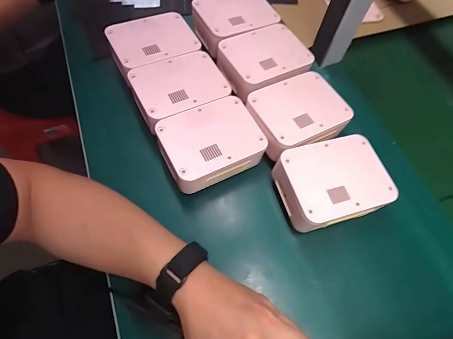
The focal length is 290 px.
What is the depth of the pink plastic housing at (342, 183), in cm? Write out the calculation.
Endpoints: (280, 196), (383, 164)
Real span: about 13.9 cm
Apparent span = sqrt((383 - 280)^2 + (196 - 164)^2) = 108 px
Depth = focal length * real span / apparent span = 290 * 13.9 / 108 = 37.3 cm
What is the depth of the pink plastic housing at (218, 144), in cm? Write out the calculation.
Endpoints: (166, 163), (256, 122)
Real span: about 13.4 cm
Apparent span = sqrt((256 - 166)^2 + (163 - 122)^2) = 99 px
Depth = focal length * real span / apparent span = 290 * 13.4 / 99 = 39.3 cm
